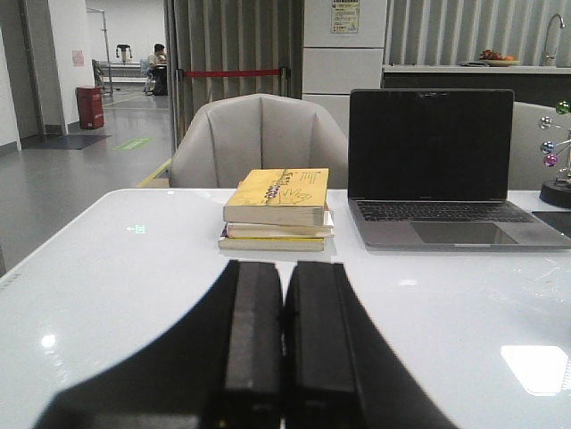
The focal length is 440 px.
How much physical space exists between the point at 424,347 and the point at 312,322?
0.383 metres

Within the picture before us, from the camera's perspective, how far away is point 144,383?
68 mm

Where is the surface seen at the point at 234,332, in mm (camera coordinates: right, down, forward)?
(-10, 27, 86)

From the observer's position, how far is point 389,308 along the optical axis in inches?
19.32

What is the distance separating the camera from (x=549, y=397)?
0.366 metres

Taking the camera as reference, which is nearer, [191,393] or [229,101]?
[191,393]

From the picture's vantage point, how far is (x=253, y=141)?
3.893ft

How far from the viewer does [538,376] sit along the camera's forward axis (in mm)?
389

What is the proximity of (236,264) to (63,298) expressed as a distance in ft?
1.557

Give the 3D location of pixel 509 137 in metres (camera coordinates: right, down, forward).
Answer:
(0.415, -0.106, 0.818)

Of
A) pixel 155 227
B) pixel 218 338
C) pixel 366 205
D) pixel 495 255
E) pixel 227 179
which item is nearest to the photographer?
pixel 218 338

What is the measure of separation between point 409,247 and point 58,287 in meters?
0.467

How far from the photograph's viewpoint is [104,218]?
2.487 feet

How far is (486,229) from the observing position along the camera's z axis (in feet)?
2.276

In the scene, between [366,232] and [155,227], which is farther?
[155,227]

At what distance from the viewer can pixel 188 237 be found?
680mm

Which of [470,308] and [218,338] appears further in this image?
[470,308]

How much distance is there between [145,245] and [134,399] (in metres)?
0.620

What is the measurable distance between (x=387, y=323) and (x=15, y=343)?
1.223ft

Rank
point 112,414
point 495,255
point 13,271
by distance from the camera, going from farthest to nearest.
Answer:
point 495,255 → point 13,271 → point 112,414

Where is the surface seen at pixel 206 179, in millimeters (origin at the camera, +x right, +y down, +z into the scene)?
(-206, -40, 1128)

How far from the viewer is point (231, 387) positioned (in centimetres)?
7.2

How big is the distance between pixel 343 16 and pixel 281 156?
231.9 cm
